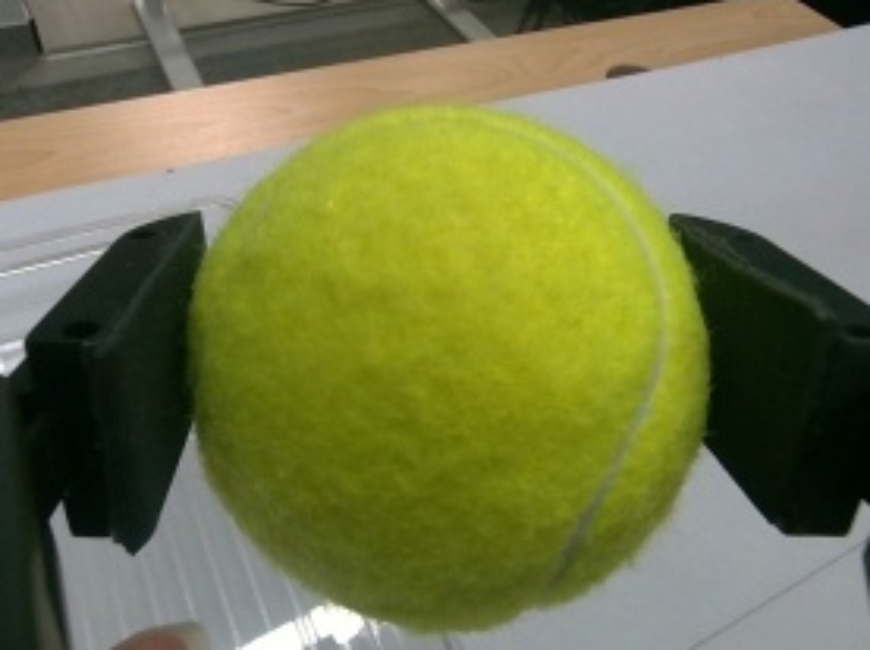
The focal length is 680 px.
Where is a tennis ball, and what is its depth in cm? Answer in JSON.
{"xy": [450, 343], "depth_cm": 7.7}
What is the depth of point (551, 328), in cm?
7.7
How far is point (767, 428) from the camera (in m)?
0.086
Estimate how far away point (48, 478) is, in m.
0.077
